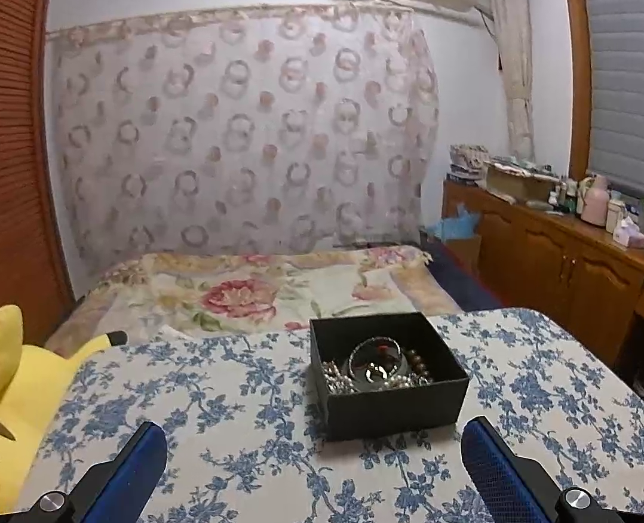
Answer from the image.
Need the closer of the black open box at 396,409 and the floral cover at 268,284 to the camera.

The black open box

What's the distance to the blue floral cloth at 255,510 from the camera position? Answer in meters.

Approximately 0.225 meters

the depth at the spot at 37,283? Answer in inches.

Approximately 36.6 inches

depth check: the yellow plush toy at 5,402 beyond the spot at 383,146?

No

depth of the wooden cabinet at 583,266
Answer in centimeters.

Approximately 125.8 centimeters

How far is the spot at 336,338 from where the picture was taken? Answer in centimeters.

Approximately 39.6 centimeters

